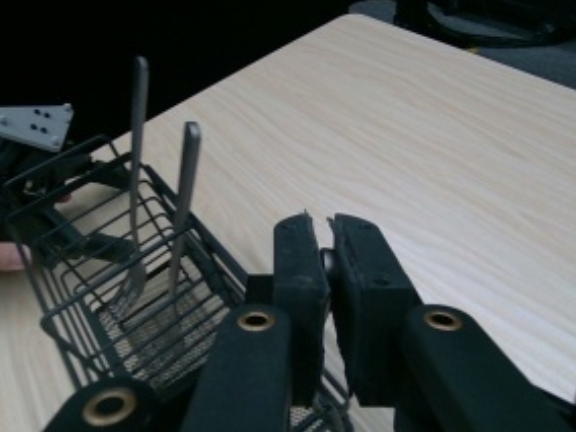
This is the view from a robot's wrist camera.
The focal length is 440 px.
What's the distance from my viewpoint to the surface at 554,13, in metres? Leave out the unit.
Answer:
1.473
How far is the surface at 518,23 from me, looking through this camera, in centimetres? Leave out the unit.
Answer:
158.7
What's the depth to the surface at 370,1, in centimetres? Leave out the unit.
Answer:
172.8
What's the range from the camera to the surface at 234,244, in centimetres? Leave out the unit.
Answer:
37.9
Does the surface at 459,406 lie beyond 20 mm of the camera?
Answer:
Yep
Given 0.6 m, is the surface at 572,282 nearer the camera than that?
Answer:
Yep
